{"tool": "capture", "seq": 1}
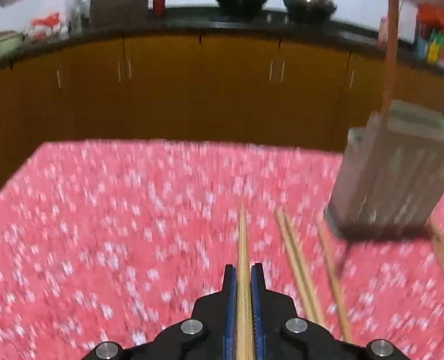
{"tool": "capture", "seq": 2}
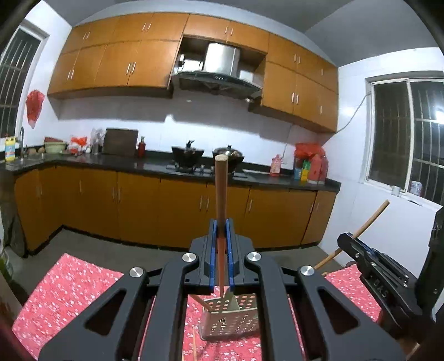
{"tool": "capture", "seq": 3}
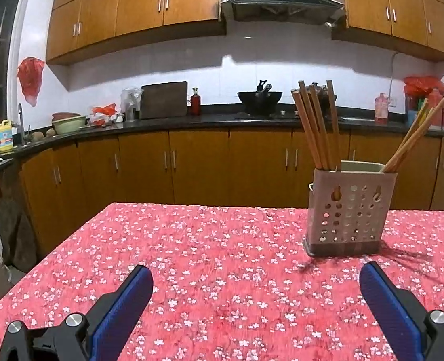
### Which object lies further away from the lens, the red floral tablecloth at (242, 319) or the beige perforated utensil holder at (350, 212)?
the beige perforated utensil holder

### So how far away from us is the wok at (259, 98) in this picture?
158 centimeters

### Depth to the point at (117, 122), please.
195 centimeters

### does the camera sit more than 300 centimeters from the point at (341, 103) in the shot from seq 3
no

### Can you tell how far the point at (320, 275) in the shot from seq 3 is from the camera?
32 centimeters

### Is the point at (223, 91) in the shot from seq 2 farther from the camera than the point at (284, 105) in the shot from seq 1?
yes

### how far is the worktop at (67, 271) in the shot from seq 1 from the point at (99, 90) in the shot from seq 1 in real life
132 centimeters

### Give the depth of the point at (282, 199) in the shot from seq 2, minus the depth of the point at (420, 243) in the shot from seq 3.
122 centimeters

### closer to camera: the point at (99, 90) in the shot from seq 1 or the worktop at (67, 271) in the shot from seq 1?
the worktop at (67, 271) in the shot from seq 1

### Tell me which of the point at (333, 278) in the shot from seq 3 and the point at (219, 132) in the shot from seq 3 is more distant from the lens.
the point at (219, 132) in the shot from seq 3

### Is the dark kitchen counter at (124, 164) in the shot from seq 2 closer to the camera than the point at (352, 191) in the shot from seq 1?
no

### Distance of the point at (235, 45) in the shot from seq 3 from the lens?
185 centimeters

